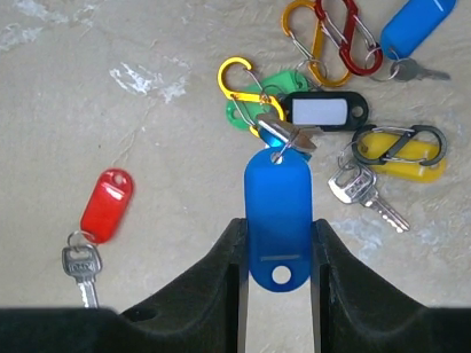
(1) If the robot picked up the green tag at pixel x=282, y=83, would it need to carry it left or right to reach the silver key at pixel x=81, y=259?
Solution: Left.
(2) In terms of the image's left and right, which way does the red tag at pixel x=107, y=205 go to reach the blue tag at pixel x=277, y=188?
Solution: Right.
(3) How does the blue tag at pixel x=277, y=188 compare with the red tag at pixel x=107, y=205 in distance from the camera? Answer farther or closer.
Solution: Closer.
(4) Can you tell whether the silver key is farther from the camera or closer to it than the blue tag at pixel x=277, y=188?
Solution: Farther.
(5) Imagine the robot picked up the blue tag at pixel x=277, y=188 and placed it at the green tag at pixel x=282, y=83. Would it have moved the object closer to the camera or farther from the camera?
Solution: Farther.
